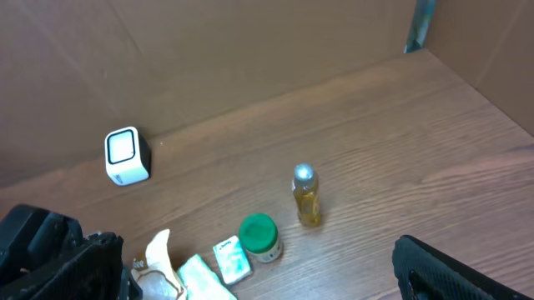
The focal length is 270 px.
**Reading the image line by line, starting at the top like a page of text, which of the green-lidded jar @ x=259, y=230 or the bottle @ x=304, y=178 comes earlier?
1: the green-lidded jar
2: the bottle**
2

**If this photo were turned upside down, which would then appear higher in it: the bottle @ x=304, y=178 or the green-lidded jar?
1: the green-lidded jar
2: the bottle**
1

